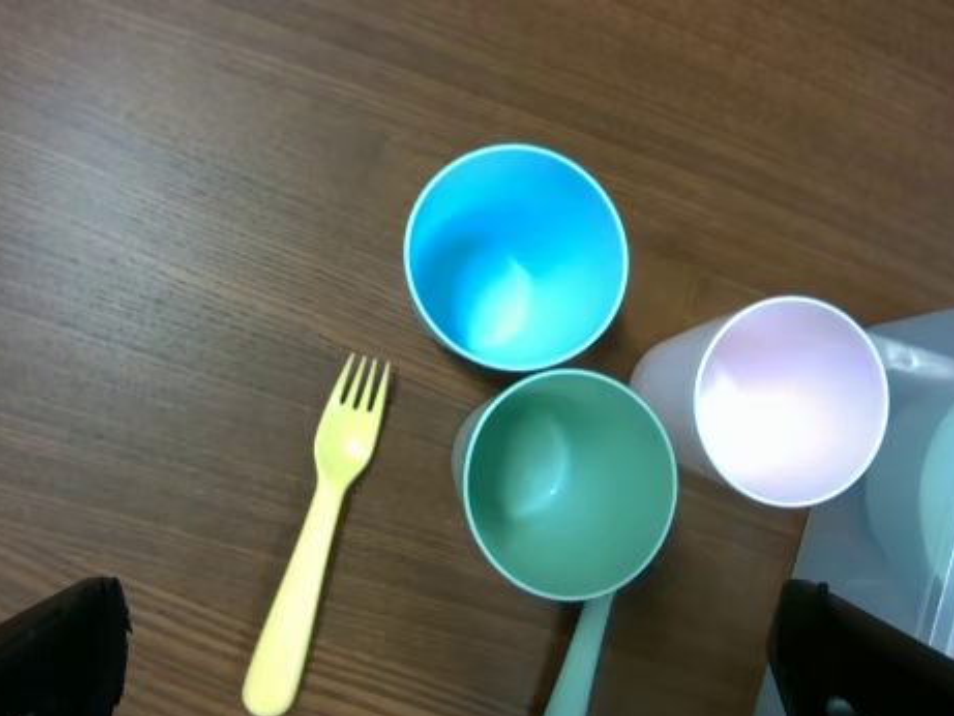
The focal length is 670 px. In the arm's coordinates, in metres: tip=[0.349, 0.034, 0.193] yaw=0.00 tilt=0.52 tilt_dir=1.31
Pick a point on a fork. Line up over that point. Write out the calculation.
Fork: pixel (352, 414)
Going straight down, the gripper lands at: (383, 468)
Gap right in the image ≈ -0.014 m
Gap up in the image ≈ 0.024 m
Image right, in the arm's axes = (cos(yaw), sin(yaw)) = (cos(0.00), sin(0.00)) = (1.000, 0.000)
Image up, in the arm's axes = (-sin(yaw), cos(yaw)) = (0.000, 1.000)
Move = gap right * image right + gap up * image up = -0.014 * (1.000, 0.000) + 0.024 * (0.000, 1.000) = (-0.014, 0.024) m
New position = tip + move = (0.349, 0.034) + (-0.014, 0.024) = (0.335, 0.058) m
Length of the move = sqrt((-0.014)^2 + 0.024^2) = 0.028 m
Lined up to begin with (within 0.02 m)? 0.028 >= 0.02, so no
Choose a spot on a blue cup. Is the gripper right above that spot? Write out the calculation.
Blue cup: pixel (518, 259)
Going straight down, the gripper lands at: (383, 468)
Gap right in the image ≈ 0.059 m
Gap up in the image ≈ 0.095 m
Image right, in the arm's axes = (cos(yaw), sin(yaw)) = (cos(0.00), sin(0.00)) = (1.000, 0.000)
Image up, in the arm's axes = (-sin(yaw), cos(yaw)) = (0.000, 1.000)
Move = gap right * image right + gap up * image up = 0.059 * (1.000, 0.000) + 0.095 * (0.000, 1.000) = (0.059, 0.095) m
New position = tip + move = (0.349, 0.034) + (0.059, 0.095) = (0.408, 0.129) m
Length of the move = sqrt(0.059^2 + 0.095^2) = 0.112 m
Lined up (within 0.02 m)? 0.112 >= 0.02, so no
